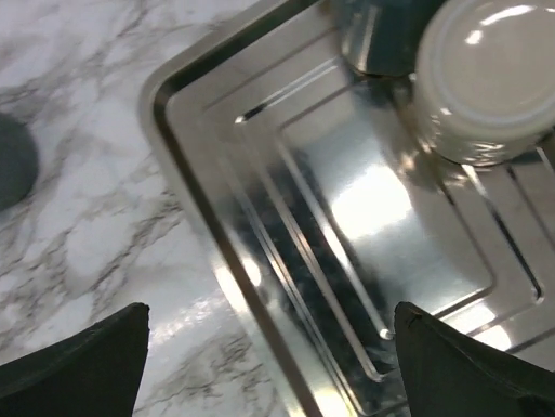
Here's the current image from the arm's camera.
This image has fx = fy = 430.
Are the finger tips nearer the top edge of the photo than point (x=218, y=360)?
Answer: Yes.
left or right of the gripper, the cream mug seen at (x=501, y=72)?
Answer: The side of the gripper that the cream mug seen at (x=501, y=72) is on is the right.
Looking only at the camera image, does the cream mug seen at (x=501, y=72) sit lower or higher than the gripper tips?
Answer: In the camera image, the cream mug seen at (x=501, y=72) appears higher than the gripper tips.
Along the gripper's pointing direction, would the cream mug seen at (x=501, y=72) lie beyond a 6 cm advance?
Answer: yes
